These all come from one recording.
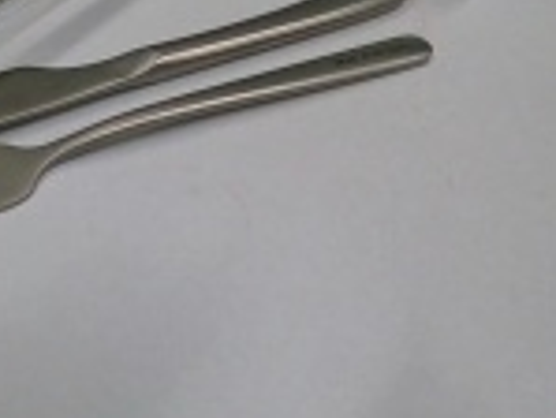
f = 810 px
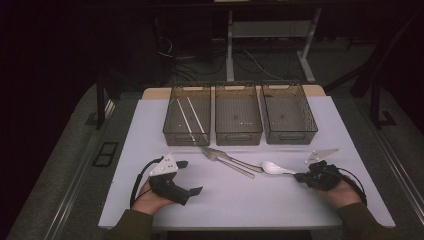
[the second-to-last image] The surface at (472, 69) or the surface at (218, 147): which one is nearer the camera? surface at (218, 147)
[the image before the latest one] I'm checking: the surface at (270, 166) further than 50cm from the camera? no
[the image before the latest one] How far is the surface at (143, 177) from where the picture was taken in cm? 20.8
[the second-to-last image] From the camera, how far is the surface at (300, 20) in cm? 26.2
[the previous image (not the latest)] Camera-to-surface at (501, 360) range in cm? 18.7
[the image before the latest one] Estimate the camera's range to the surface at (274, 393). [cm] 17.0
